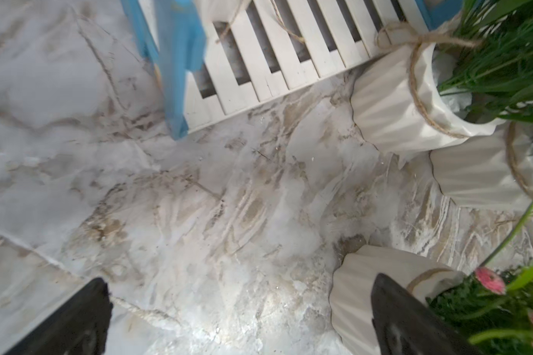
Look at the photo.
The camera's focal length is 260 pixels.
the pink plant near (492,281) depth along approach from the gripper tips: 1.1 centimetres
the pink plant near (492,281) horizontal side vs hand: right
